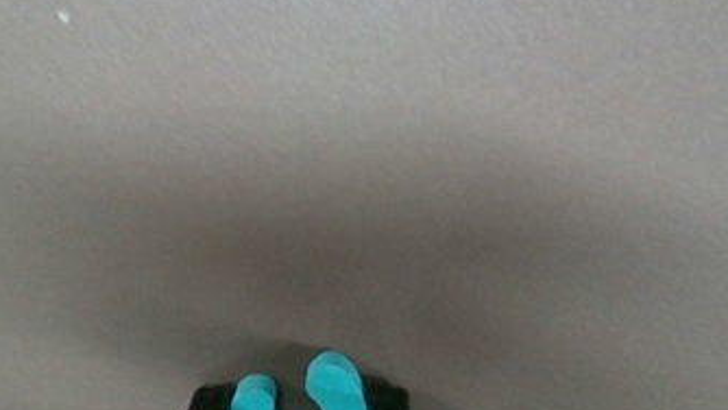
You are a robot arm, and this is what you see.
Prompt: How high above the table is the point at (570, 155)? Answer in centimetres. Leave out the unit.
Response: 0.0

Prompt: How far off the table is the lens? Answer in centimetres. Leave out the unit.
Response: 14.9

